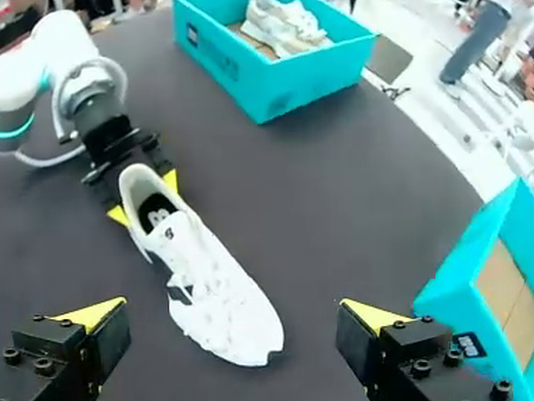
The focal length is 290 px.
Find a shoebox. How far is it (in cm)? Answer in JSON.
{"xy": [271, 86], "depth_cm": 45.4}
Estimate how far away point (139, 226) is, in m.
0.346
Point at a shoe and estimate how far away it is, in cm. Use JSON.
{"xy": [221, 308], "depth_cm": 30.7}
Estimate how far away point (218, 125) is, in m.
0.527
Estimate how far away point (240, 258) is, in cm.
41.0
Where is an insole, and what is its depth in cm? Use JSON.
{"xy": [156, 207], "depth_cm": 39.0}
